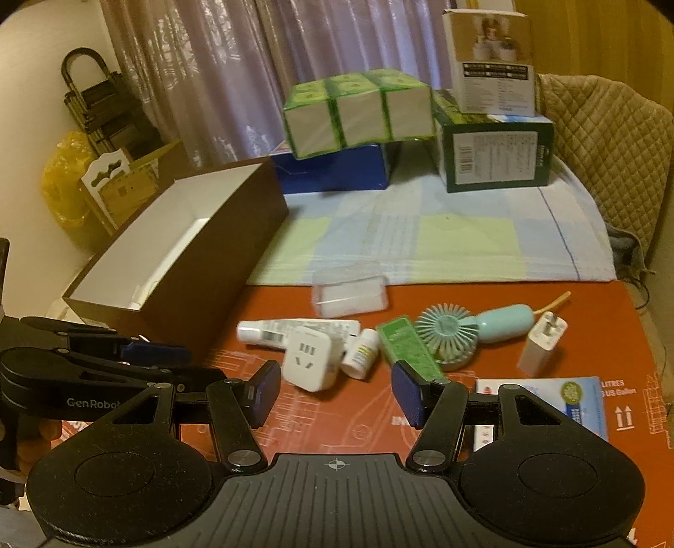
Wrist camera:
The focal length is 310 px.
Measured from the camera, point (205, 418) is 8.3 centimetres away.
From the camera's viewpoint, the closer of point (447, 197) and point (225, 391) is point (225, 391).
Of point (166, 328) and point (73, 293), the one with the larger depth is point (73, 293).
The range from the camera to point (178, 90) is 138.9 centimetres.
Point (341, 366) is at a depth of 30.0 centimetres.
